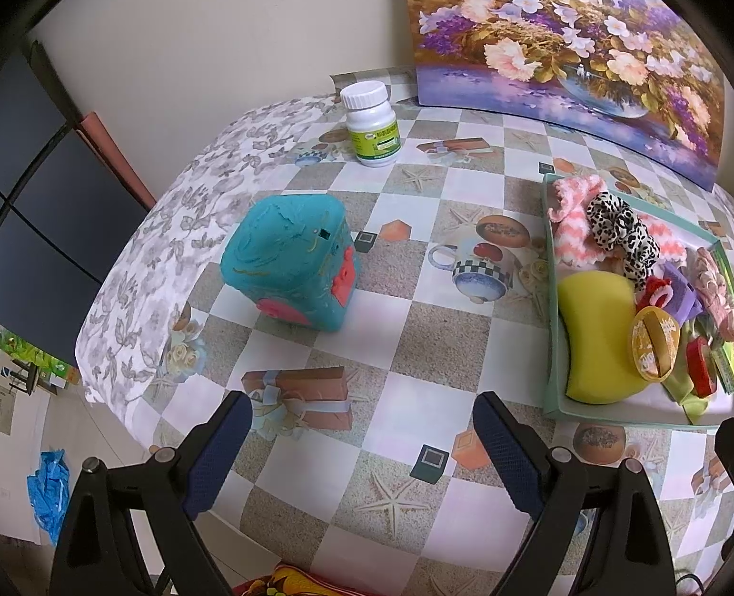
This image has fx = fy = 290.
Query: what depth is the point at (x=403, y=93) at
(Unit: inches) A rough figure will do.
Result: 17 in.
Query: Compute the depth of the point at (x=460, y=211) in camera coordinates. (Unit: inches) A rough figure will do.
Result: 11 in.
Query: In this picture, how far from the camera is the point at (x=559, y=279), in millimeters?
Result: 208 mm.
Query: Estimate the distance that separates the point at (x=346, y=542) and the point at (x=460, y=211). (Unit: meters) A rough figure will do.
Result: 0.30 m.
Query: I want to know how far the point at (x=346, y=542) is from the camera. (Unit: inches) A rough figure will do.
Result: 6 in.
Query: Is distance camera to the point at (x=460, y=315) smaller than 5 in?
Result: No.
